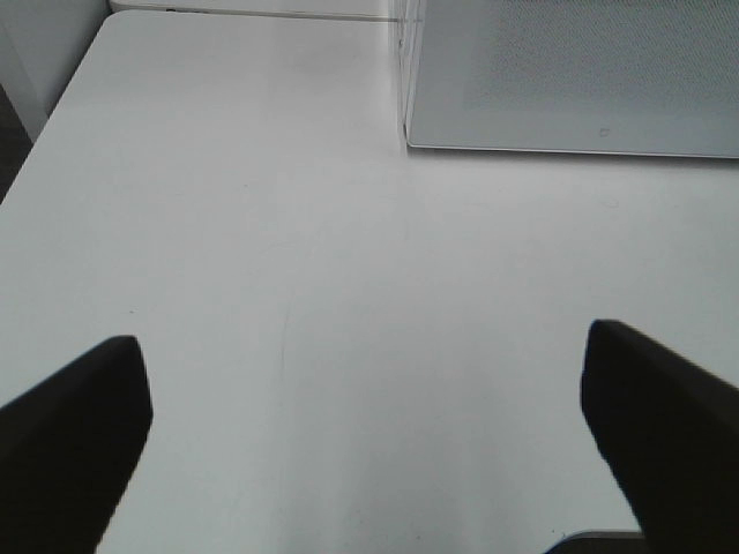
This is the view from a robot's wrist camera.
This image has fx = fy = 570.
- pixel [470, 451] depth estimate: 37 cm.
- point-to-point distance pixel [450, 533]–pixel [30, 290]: 34 cm.
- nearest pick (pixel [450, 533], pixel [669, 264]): Pixel [450, 533].
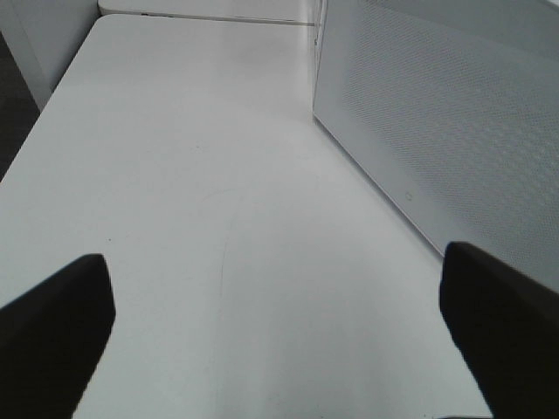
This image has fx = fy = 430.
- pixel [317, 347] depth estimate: 36 cm.
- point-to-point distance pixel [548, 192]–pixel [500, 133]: 5 cm.
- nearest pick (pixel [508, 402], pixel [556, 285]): Pixel [508, 402].
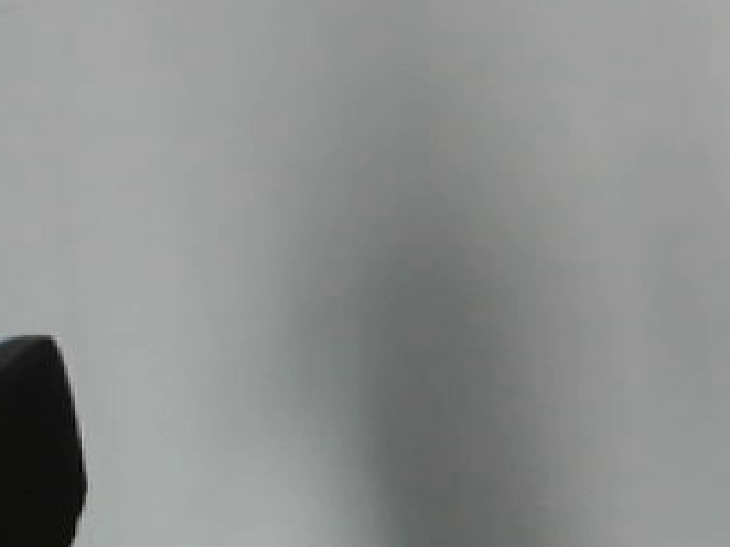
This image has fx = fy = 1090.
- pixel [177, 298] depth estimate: 33 cm.
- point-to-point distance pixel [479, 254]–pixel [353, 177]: 5 cm.
